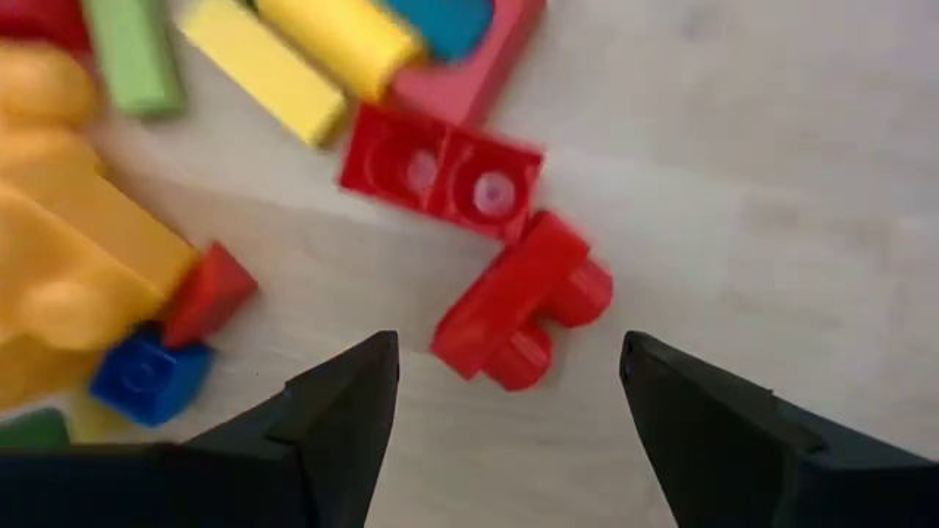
To face the oblong blue block @ <451, 22> head-on, the hand should translate 0.02 m to the left and 0.08 m up.
For the jaws to reach the green block @ <148, 74>, they need to travel 0.14 m to the left, 0.06 m up and 0.11 m forward.
With respect to the fingers, the red block @ <543, 280> is located on the right.
